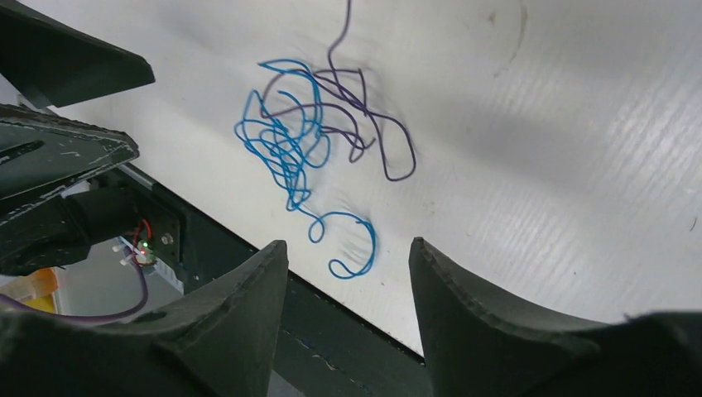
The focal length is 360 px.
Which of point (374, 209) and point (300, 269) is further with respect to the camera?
point (300, 269)

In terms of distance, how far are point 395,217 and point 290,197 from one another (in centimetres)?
9.7

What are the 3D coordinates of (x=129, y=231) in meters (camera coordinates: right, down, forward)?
(-0.271, 0.045, 0.444)

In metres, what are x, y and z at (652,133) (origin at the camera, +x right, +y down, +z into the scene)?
(0.146, -0.030, 0.168)

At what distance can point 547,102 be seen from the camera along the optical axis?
18.8 centimetres

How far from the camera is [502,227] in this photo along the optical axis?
0.716 ft

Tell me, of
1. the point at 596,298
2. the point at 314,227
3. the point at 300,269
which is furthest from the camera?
the point at 300,269

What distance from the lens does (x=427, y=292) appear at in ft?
0.376

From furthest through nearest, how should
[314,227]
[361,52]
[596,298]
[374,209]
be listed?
[314,227], [374,209], [361,52], [596,298]

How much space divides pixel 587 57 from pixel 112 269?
0.570 meters

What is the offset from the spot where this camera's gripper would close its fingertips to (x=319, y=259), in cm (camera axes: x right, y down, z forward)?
(-2.3, 3.6, 15.8)

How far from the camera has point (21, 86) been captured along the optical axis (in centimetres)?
21.4

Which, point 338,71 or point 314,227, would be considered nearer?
point 338,71

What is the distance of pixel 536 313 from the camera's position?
70 millimetres

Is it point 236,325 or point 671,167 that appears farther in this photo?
point 671,167

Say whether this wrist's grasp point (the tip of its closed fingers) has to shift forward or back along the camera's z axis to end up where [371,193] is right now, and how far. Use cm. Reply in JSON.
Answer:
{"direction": "forward", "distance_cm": 11.3}

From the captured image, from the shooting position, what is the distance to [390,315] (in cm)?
28.4

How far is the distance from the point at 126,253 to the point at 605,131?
522 mm

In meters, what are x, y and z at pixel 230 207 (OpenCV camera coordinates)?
(-0.116, 0.011, 0.353)

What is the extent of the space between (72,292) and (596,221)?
839mm

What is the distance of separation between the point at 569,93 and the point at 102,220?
0.463 metres

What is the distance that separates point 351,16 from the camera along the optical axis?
0.765 ft

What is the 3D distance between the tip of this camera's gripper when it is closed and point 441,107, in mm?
116

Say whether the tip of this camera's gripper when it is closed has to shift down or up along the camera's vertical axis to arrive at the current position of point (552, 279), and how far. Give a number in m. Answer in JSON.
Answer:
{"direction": "down", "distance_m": 0.033}

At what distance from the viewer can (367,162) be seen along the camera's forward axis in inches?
10.11

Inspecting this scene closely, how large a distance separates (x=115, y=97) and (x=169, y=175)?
0.116m

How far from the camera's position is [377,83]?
0.776 feet
